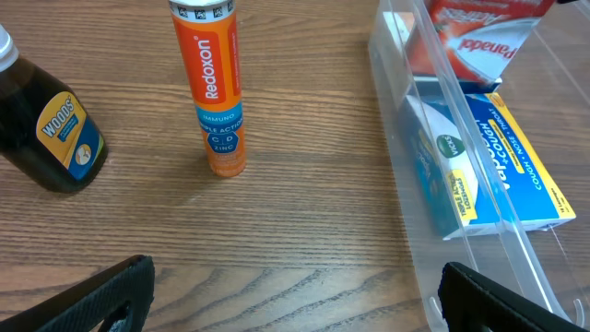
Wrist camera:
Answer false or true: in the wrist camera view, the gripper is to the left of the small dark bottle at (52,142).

False

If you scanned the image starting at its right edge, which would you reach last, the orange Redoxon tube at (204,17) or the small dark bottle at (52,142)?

The small dark bottle

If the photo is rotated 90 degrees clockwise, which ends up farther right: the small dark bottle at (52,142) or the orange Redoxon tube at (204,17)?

The orange Redoxon tube

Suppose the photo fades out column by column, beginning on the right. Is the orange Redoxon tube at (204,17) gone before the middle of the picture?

No

